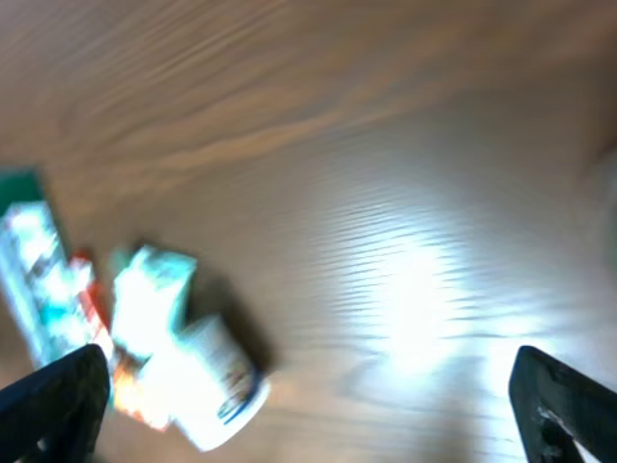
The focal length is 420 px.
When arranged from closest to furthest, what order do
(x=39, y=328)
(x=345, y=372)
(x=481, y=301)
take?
(x=481, y=301) → (x=345, y=372) → (x=39, y=328)

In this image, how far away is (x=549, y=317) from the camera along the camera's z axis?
0.27 meters

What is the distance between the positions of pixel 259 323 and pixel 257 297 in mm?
27

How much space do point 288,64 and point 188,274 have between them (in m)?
0.20

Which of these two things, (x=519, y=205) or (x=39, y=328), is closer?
(x=519, y=205)

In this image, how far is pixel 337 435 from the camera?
1.269 feet

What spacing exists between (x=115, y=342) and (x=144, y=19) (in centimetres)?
34.7

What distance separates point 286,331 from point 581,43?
0.28 m

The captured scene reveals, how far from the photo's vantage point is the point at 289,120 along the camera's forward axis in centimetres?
28.8

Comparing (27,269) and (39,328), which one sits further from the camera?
(39,328)

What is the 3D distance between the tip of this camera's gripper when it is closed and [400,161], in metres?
0.20

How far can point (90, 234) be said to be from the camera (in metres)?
0.42

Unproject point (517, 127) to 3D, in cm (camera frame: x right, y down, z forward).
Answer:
(11.8, -5.8, 23.4)

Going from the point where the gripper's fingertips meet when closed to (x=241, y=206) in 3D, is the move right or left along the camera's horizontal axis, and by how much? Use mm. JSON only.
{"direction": "left", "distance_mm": 53}

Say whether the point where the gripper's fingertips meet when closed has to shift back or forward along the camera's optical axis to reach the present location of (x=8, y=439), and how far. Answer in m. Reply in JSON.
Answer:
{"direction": "back", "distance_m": 0.031}

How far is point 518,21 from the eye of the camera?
21.6 centimetres

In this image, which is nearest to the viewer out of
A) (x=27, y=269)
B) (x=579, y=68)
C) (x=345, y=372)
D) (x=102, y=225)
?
(x=579, y=68)

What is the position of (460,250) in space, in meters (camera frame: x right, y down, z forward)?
(0.100, 0.012, 0.274)

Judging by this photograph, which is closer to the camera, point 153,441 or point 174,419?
point 174,419

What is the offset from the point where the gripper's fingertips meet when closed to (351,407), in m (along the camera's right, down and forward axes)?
(0.039, 0.120, 0.271)

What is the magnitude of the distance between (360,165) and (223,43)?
0.419 ft

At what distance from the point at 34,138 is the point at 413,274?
381 millimetres

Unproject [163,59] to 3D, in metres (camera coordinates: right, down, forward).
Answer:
(-0.109, -0.129, 0.311)

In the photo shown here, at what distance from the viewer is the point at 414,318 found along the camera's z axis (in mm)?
307

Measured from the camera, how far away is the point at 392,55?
24.6cm

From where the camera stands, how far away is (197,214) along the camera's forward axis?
35.4 centimetres

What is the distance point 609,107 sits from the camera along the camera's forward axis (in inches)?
8.42
